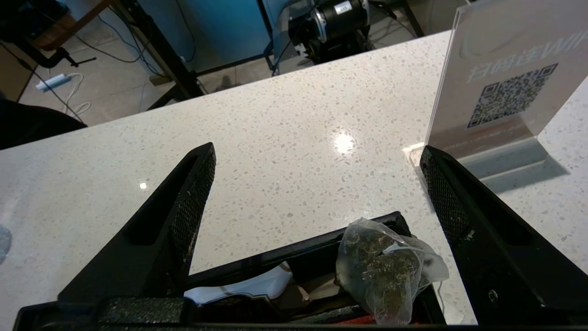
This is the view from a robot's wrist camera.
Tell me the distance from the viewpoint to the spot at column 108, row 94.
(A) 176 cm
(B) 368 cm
A
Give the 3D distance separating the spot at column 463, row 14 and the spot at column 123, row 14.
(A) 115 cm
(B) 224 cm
A
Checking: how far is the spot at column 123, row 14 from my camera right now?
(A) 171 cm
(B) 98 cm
B
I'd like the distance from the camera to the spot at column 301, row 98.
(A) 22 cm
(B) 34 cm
B
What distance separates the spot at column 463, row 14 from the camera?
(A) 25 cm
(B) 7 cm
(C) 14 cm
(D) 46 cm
C
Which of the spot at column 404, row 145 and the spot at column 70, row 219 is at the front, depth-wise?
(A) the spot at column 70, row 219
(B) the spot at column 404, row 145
B
